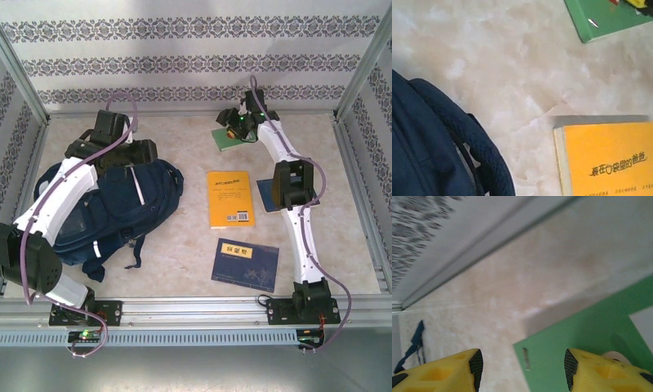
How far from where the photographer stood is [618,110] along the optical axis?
42.9 centimetres

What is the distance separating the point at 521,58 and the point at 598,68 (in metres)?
0.103

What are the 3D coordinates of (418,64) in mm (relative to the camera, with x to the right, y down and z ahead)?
(-97, -31, 320)

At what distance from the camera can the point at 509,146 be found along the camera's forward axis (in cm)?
34.5

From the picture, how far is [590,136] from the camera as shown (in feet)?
1.242

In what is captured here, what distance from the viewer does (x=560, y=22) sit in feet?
1.371

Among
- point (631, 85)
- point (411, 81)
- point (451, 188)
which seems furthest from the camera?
point (631, 85)

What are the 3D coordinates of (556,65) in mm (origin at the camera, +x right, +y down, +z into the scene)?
(37, -36, 400)

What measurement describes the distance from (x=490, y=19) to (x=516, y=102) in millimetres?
92

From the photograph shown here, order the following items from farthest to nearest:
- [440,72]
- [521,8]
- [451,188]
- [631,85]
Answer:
[631,85]
[521,8]
[440,72]
[451,188]

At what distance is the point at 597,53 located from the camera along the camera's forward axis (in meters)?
0.435

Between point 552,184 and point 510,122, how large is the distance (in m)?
0.077

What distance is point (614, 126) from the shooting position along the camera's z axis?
0.399 metres

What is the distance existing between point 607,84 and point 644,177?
11.5 cm

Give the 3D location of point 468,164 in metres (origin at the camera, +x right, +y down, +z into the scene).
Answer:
(-0.039, 0.048, 0.248)

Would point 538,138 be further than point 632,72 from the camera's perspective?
No

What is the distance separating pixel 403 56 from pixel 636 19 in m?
0.292

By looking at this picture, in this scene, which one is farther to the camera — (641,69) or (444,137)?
(641,69)

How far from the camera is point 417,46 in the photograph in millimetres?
324

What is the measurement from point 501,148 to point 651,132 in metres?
0.193

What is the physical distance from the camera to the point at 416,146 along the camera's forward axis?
0.233 meters

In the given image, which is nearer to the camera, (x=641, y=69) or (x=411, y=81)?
(x=411, y=81)

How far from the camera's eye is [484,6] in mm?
373
